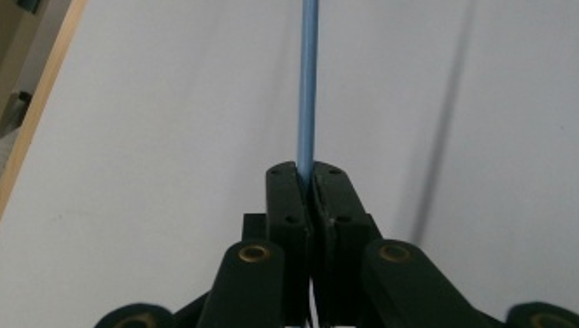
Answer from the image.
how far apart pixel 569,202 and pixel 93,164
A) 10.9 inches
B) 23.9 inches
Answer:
A
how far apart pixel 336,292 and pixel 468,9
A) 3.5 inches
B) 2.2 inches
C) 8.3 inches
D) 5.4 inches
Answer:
D
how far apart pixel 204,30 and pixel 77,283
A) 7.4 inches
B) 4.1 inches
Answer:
A
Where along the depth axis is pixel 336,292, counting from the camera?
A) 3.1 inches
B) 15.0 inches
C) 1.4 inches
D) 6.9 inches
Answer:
A
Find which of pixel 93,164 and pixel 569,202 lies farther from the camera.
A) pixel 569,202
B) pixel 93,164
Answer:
B
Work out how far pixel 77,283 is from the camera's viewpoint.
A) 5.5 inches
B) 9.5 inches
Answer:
B
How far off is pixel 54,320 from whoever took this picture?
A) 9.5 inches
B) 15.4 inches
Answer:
A
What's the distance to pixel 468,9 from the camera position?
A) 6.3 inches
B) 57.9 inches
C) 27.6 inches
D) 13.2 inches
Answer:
A
